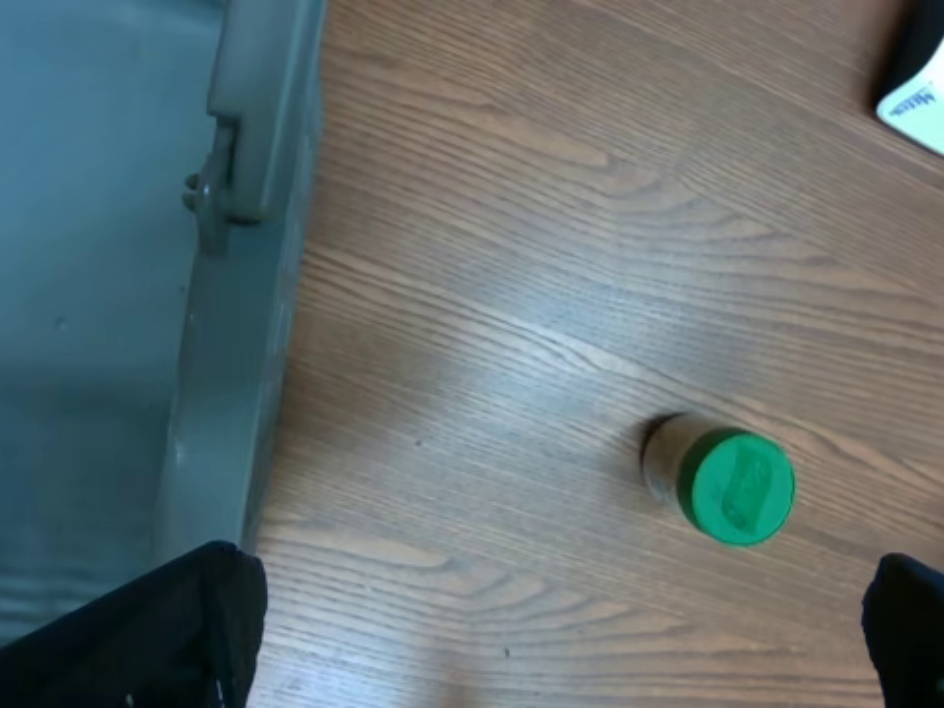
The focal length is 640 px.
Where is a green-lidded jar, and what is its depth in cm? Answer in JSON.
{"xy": [720, 474], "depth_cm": 36.1}
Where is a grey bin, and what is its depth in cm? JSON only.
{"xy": [113, 294], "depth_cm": 35.9}
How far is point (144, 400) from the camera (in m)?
0.363
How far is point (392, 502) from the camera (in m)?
0.406
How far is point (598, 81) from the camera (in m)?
0.421
